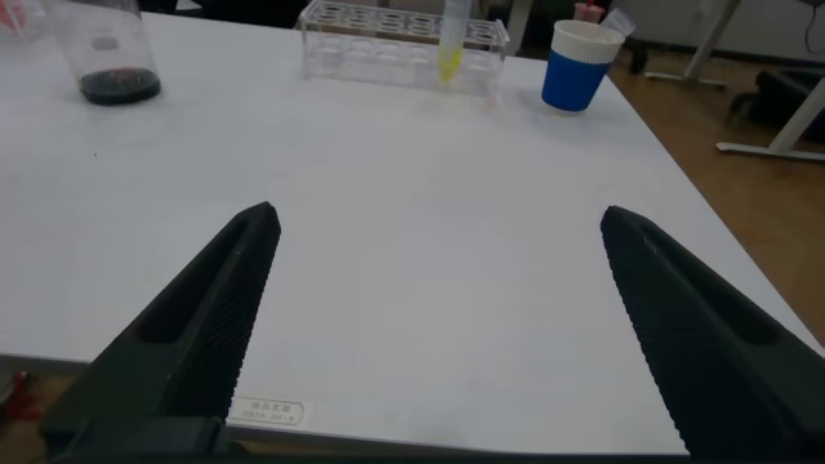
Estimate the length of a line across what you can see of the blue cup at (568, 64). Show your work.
Actual size ≈ 6.2 cm
Opposite edges: (549, 61), (604, 72)
Size in pixels = √((604 − 549)² + (72 − 61)²) = 56 px
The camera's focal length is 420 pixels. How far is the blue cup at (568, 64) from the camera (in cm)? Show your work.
Depth = focal length × actual size ÷ size in pixels = 420 × 6.2 ÷ 56 = 46.5 cm
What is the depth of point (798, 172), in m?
1.990
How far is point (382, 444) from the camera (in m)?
0.215
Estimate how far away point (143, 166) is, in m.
0.357
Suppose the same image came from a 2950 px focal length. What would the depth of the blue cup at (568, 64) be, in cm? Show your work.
Depth = focal length × actual size ÷ size in pixels = 2950 × 6.2 ÷ 56 = 326.6 cm
